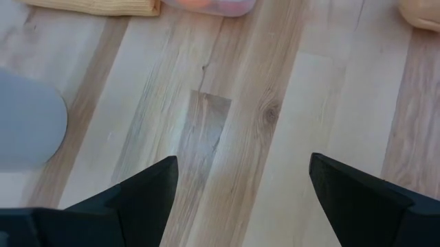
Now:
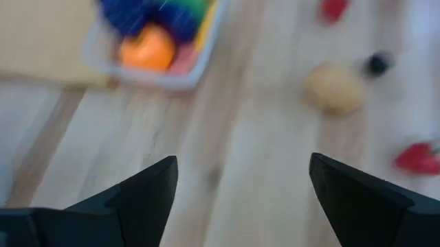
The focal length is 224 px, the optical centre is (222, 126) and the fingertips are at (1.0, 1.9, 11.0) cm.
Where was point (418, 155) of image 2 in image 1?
out of view
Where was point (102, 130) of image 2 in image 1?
[147, 64]
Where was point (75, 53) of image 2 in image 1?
out of view
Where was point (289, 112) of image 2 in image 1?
[368, 37]
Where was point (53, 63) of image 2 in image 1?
out of view
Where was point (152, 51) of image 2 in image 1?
out of view
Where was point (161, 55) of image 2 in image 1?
out of view
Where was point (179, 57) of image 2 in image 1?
out of view
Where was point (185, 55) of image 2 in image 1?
out of view
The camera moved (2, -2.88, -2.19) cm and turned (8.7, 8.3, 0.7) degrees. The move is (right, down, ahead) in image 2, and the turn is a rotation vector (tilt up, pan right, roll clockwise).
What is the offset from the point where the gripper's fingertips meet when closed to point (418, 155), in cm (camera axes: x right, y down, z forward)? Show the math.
In image 1: out of view, so can't triangulate
Estimated depth ≈ 20.3 cm
Right of the camera ≈ 18.1 cm
Down from the camera ≈ 2.7 cm
Offset = (right, down, depth) - fingertips = (18.1, 2.7, 20.3) - (1.0, 1.9, 11.0) = (17.1, 0.8, 9.3) cm
Between the fingers? no
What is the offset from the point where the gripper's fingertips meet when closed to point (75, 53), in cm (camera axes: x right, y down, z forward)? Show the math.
In image 1: out of view, so can't triangulate
Estimated depth ≈ 25.0 cm
Right of the camera ≈ -16.6 cm
Down from the camera ≈ -8.3 cm
Offset = (right, down, depth) - fingertips = (-16.6, -8.3, 25.0) - (1.0, 1.9, 11.0) = (-17.6, -10.2, 14.0) cm
Between the fingers? no
